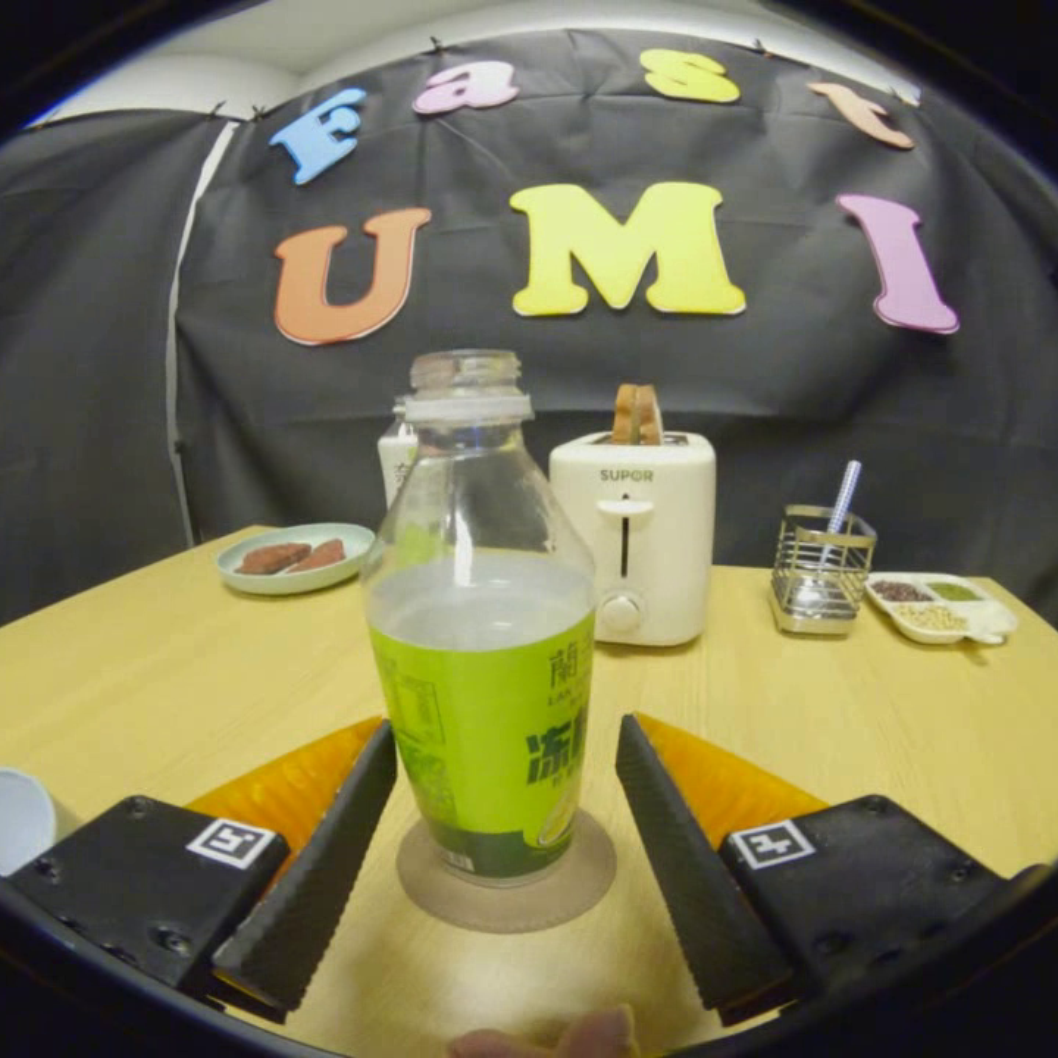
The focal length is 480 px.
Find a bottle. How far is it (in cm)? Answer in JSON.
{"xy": [476, 563], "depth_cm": 11.0}
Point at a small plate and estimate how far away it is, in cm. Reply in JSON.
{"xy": [326, 531], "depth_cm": 62.9}
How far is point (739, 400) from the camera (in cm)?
55.9
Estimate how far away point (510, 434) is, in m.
0.12
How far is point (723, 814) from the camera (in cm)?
8.3
